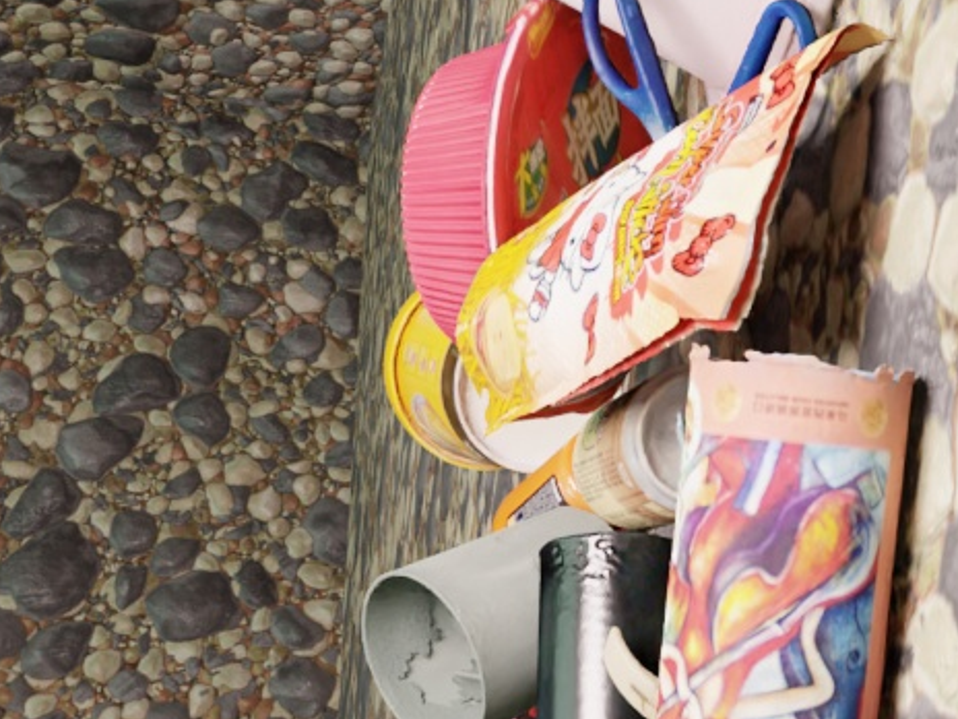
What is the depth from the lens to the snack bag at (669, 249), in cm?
67.9
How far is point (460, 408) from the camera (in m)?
0.98
